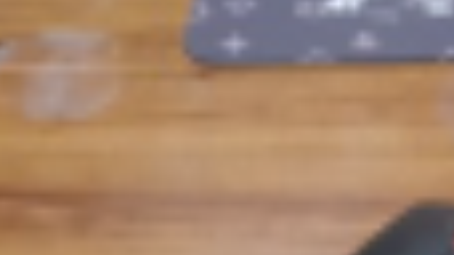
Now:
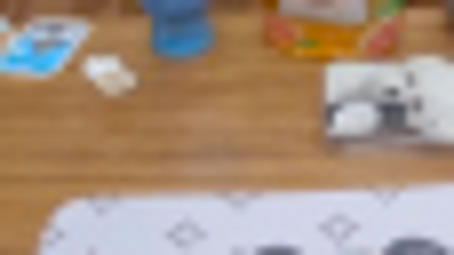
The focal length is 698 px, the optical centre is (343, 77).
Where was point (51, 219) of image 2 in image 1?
out of view
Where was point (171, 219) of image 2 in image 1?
out of view
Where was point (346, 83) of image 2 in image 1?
out of view
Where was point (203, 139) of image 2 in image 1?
out of view
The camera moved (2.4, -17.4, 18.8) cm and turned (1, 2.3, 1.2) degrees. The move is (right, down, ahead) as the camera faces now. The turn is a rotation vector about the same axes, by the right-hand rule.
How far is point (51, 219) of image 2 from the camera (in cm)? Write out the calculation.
Same point in image 1: out of view, so can't triangulate
Estimated depth ≈ 29.4 cm
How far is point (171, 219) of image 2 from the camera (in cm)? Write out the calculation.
Same point in image 1: out of view, so can't triangulate
Estimated depth ≈ 29.5 cm
